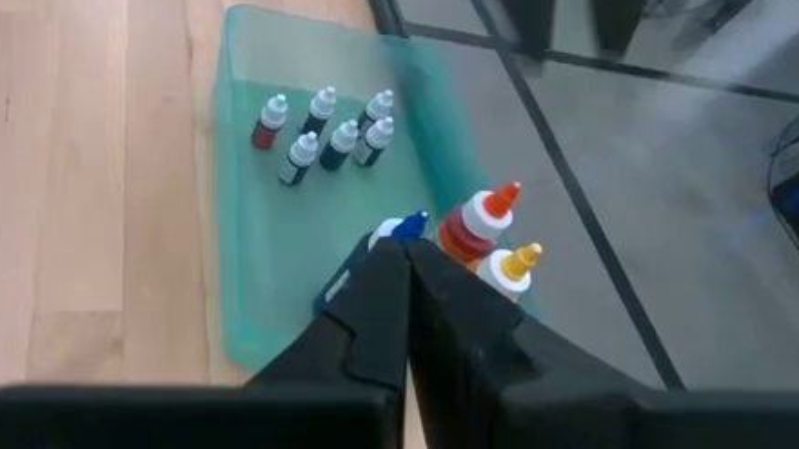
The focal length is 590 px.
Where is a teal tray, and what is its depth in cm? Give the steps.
Location: (293, 228)
Edge pixels: (216, 188), (487, 179)
Apparent size = sqrt((487 - 216)^2 + (188 - 179)^2) = 271 px
Physical size: about 19.4 cm
Depth = focal length * physical size / apparent size = 590 * 19.4 / 271 = 42.2 cm
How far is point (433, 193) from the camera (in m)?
0.477
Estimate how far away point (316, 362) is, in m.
0.061
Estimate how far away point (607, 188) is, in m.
2.148
